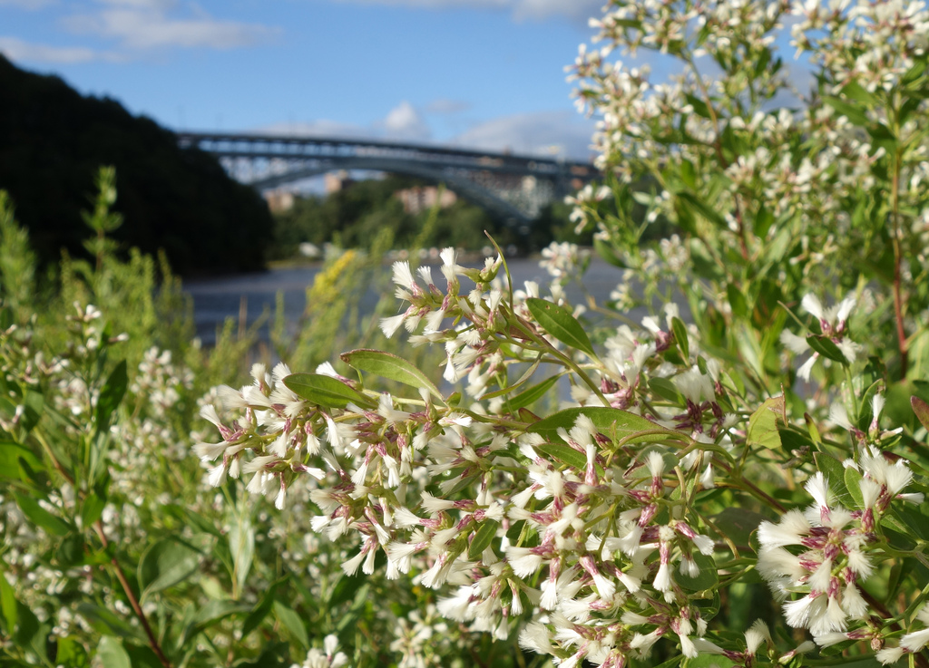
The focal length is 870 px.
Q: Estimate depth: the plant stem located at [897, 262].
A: 70.2 centimetres
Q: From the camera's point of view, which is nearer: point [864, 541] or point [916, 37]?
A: point [864, 541]
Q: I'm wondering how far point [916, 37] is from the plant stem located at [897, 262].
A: 18.6 centimetres
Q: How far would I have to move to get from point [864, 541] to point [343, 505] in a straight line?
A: 35.1 centimetres
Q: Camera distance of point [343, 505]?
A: 60.5 centimetres
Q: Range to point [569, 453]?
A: 59.7 centimetres
